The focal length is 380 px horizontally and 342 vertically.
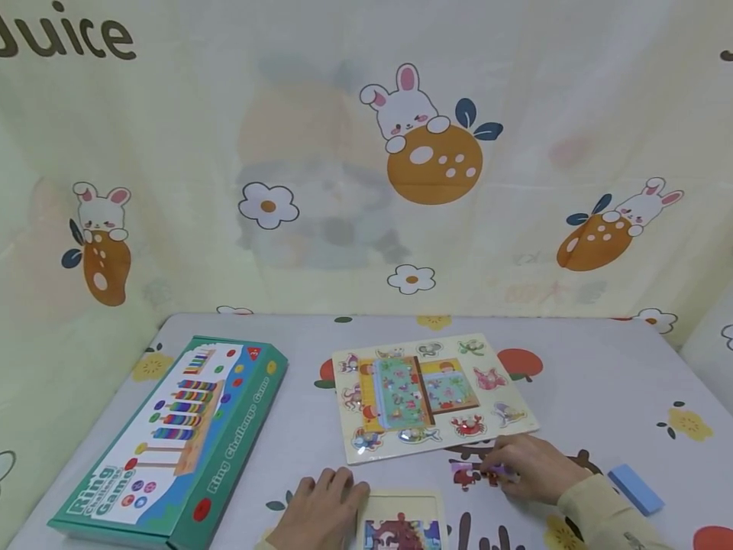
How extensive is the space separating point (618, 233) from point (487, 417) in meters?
0.41

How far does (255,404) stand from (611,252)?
66.9 centimetres

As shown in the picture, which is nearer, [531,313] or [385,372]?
[385,372]

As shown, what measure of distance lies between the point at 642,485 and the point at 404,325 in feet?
1.48

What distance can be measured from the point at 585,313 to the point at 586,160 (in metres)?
0.41

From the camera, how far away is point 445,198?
1.852 ft

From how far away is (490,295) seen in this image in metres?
0.73

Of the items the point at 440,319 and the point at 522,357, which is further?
the point at 440,319

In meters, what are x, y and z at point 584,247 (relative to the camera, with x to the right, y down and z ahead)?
(0.388, -0.054, 0.650)

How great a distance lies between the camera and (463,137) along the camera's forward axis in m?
0.50

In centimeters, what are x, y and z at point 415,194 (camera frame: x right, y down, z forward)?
(7.4, -13.5, 56.1)

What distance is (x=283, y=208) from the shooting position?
589 millimetres

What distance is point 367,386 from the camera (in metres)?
0.62

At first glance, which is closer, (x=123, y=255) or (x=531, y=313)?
(x=123, y=255)

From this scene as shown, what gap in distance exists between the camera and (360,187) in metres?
0.56

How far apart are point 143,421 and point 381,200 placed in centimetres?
48.4

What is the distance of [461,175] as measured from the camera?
533mm

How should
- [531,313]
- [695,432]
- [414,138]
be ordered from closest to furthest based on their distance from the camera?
1. [414,138]
2. [695,432]
3. [531,313]

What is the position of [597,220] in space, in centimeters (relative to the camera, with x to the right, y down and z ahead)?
(39.0, -10.2, 61.5)

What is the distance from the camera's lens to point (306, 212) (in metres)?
0.60

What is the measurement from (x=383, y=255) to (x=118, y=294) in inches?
17.21

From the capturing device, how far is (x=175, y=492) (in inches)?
17.73

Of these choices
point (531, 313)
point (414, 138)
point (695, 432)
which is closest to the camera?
point (414, 138)
